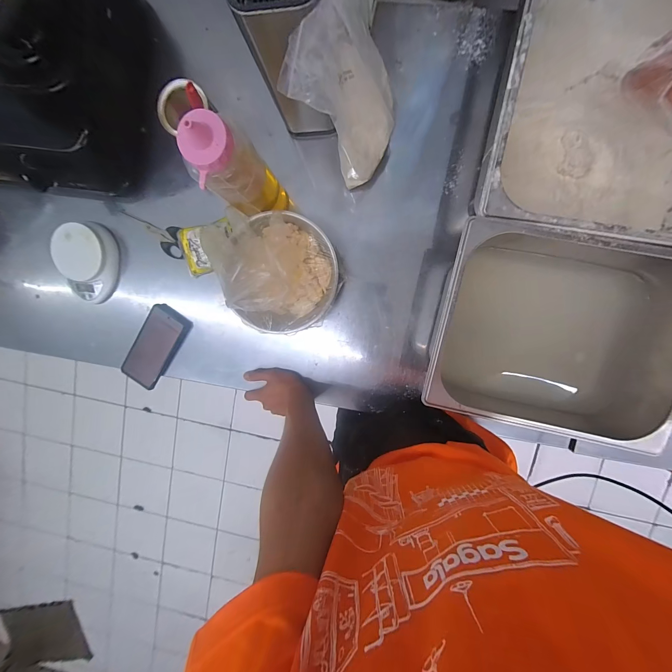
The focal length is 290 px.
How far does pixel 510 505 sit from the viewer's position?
25.1 cm

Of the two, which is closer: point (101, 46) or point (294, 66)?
point (294, 66)

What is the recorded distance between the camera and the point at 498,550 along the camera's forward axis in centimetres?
20.8

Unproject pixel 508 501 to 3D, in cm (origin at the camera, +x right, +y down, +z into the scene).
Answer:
(15.4, 14.7, 25.8)

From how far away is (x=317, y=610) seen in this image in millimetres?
209

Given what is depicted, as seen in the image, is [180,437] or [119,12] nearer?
[119,12]

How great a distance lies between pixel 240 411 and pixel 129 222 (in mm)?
1156

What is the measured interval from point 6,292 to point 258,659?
30.01 inches

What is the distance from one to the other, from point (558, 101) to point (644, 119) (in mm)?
121

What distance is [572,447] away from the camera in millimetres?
540

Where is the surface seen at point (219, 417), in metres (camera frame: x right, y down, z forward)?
(-0.692, 0.488, 1.726)

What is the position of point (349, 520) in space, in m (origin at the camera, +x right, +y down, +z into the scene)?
(0.013, 0.186, 0.292)

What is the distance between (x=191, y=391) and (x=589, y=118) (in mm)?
1714

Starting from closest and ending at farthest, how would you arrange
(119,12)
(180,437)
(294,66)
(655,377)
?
(294,66) → (655,377) → (119,12) → (180,437)

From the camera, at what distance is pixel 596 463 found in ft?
1.750

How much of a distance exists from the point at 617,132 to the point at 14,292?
1082 millimetres

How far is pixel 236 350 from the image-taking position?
58.9cm

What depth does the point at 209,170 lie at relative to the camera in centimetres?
33.4

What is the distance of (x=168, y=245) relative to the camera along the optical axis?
55.8 centimetres

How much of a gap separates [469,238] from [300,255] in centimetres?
26.3

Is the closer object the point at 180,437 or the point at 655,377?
the point at 655,377

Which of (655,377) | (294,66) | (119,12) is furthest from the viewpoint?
(119,12)

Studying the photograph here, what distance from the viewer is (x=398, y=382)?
56.0cm
